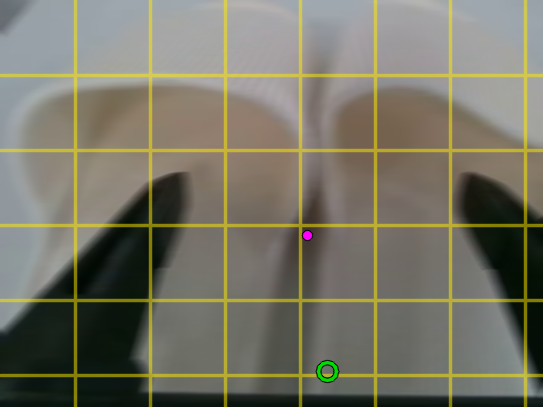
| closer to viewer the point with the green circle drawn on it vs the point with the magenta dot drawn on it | the point with the green circle drawn on it |
